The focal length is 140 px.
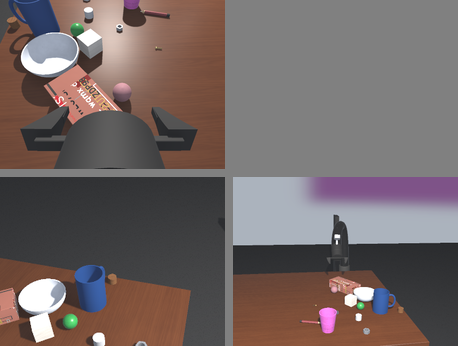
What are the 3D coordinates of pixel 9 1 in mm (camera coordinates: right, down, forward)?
(-267, -215, 370)

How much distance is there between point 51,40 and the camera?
0.385 m

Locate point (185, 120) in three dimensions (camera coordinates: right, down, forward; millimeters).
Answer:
(161, 80, 308)

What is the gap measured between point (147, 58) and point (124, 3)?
24.9 centimetres

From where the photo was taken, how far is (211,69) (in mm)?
378

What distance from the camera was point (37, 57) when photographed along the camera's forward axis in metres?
0.374

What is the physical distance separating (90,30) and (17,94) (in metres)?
0.241

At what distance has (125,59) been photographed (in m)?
0.393

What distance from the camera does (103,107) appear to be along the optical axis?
0.872 feet

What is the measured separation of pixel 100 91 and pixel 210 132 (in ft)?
0.819

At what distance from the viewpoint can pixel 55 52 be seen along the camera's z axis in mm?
396

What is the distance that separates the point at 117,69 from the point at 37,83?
20.4 centimetres

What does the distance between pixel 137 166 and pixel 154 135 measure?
0.832ft

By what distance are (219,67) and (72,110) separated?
400 mm

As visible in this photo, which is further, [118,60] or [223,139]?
[118,60]

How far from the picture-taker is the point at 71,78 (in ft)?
0.975

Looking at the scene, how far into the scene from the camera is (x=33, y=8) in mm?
345

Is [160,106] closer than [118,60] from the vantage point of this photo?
Yes

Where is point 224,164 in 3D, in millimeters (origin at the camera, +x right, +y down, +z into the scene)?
(215, 154, 266)

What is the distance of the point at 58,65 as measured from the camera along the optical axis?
37.4cm
